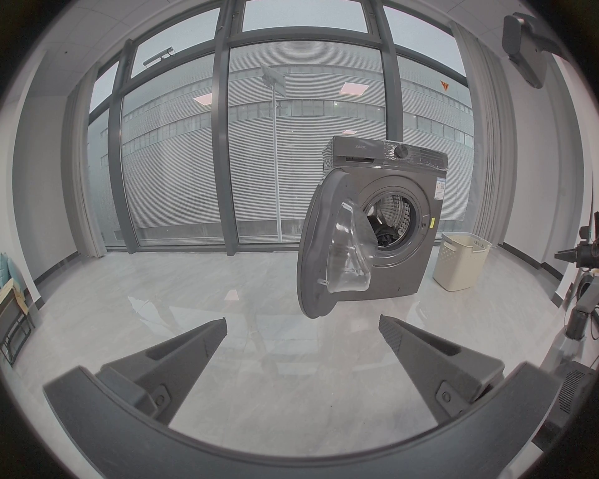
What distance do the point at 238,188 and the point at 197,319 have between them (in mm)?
1087

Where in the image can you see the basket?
[460, 261]

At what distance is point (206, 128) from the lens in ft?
3.692

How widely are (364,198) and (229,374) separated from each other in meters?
0.908

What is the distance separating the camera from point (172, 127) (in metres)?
1.086

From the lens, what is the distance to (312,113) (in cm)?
113.1

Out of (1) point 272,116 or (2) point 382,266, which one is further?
(1) point 272,116

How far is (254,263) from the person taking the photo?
4.251ft

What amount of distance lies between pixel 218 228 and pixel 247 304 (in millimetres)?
918

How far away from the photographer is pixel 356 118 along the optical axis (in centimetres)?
113.2

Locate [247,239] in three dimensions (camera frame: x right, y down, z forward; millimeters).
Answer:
(-494, 4, 1538)

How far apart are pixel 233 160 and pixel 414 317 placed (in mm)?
1717

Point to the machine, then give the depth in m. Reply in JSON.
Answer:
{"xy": [400, 219], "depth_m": 0.800}

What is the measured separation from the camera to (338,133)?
3.889ft

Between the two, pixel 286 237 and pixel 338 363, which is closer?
pixel 338 363

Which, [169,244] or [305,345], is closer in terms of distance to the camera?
[305,345]

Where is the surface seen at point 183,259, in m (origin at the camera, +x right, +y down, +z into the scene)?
(-1.116, 0.201, 1.368)

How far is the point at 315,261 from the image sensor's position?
311mm

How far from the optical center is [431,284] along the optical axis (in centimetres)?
92.0
